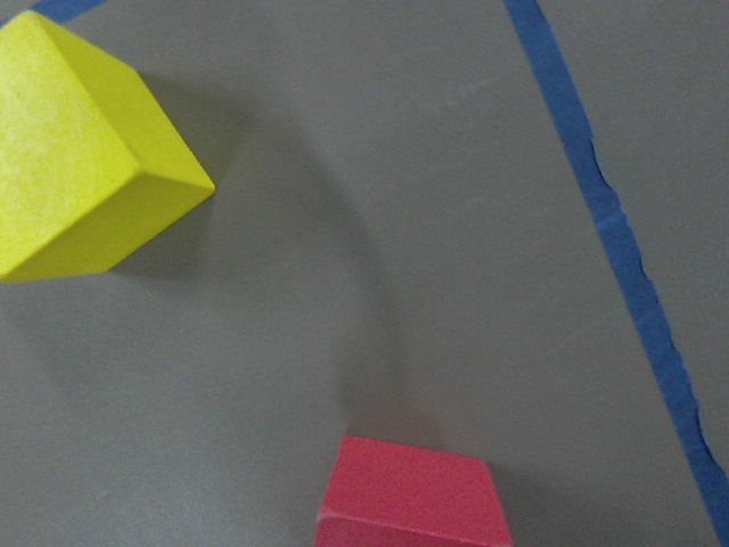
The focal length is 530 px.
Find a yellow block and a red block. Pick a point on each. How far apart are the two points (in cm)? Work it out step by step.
Yellow block: pixel (80, 170), depth ≈ 12.8 cm
Red block: pixel (411, 492), depth ≈ 15.0 cm
Offset across the image ≈ 12.0 cm
Depth offset = 15.0 - 12.8 = 2.2 cm
Straight-line distance = √(offset across the image² + depth offset²) = √(12.0² + 2.2²) = 12.2 cm
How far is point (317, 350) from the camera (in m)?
0.180
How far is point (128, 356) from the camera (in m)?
0.186
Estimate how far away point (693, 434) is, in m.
0.174
